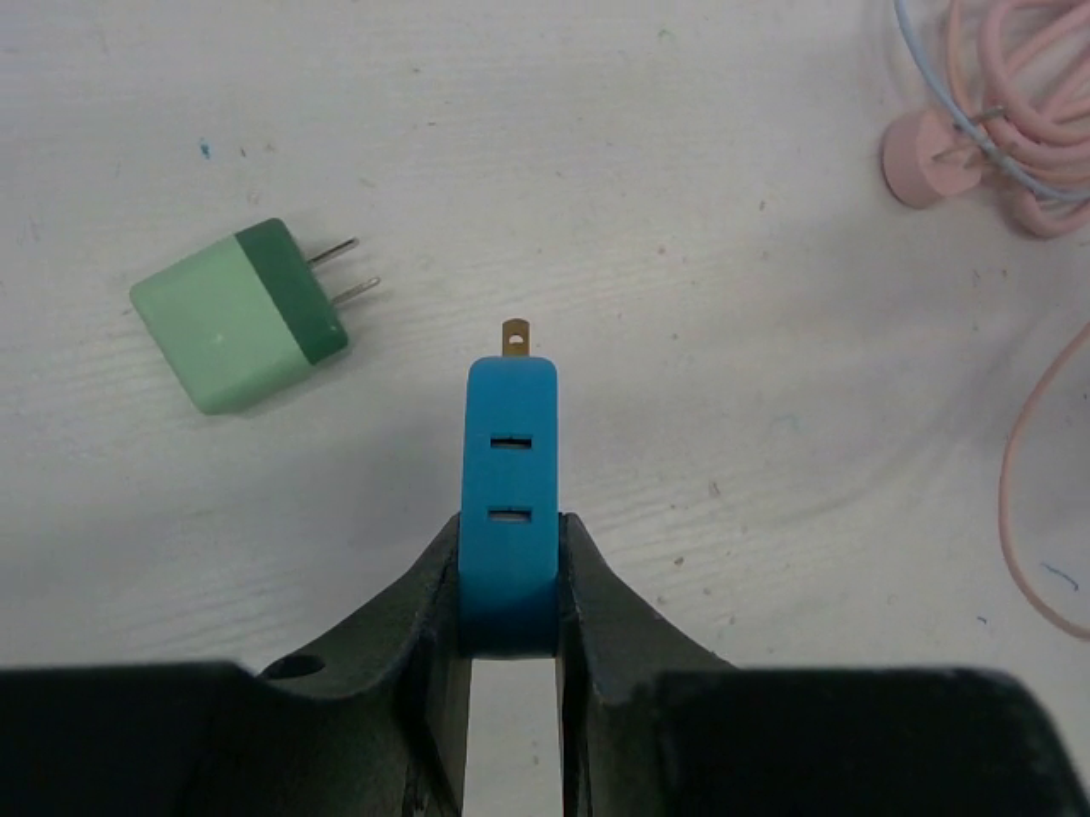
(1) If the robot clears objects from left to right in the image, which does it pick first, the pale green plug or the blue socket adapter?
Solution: the pale green plug
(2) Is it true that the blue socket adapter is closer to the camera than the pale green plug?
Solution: yes
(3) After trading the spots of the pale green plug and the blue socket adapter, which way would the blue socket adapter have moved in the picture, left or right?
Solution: left
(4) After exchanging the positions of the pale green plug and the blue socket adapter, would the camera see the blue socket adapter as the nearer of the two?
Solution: no
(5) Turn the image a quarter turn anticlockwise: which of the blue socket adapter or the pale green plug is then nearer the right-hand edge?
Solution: the blue socket adapter
